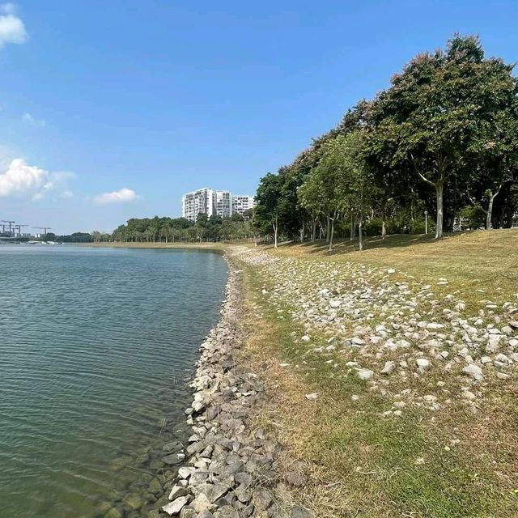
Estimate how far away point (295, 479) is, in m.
6.016
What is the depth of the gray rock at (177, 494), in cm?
644.3
